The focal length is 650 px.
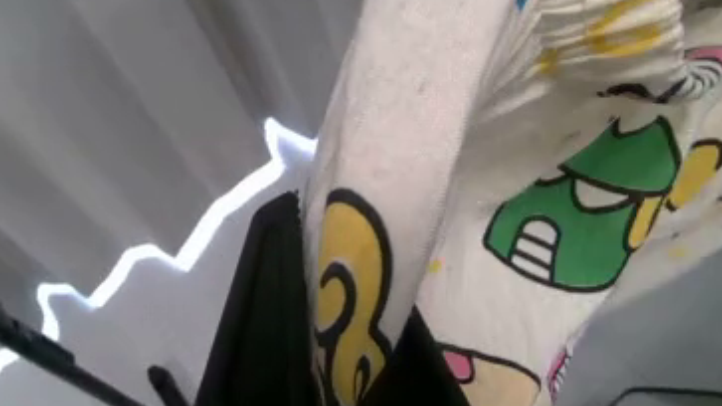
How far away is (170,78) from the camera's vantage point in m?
1.133

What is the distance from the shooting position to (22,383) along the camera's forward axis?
4.055ft

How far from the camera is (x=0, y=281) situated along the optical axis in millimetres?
1175

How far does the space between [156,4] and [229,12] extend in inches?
5.65

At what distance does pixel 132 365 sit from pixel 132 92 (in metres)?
0.537

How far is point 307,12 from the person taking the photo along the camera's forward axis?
4.013ft

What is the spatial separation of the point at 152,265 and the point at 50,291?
0.218 meters

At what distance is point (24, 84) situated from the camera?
38.41 inches

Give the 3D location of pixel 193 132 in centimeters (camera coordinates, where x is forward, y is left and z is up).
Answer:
(123.7, 32.4, 13.6)

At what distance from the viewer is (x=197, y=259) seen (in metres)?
1.340

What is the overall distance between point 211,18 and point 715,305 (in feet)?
3.119

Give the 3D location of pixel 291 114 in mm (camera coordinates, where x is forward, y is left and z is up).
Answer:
(1360, 148, 182)

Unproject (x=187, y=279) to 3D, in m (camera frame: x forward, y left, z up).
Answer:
(1.316, 0.360, -0.160)

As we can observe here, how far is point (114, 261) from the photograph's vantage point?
1.317m

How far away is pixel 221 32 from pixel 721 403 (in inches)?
35.95

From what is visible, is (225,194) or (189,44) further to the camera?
(225,194)

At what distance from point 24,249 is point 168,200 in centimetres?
29.7

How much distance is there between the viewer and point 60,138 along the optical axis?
42.22 inches

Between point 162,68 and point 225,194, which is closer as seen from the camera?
point 162,68

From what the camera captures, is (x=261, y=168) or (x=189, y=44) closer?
(x=189, y=44)

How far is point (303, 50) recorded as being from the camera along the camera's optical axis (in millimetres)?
1270
